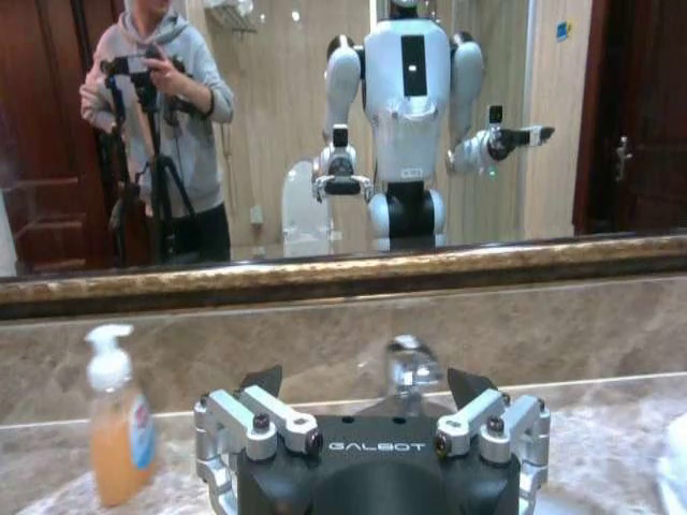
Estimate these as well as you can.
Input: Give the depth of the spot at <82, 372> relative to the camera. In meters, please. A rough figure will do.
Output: approximately 0.47 meters
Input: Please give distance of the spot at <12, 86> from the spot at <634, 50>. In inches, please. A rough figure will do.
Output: approximately 96 inches
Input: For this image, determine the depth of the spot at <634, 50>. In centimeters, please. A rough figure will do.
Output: approximately 129 centimeters
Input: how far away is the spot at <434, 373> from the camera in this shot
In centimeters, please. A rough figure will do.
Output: approximately 33 centimeters
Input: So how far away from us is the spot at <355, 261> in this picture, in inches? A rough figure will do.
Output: approximately 17 inches
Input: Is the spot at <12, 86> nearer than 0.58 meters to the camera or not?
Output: no
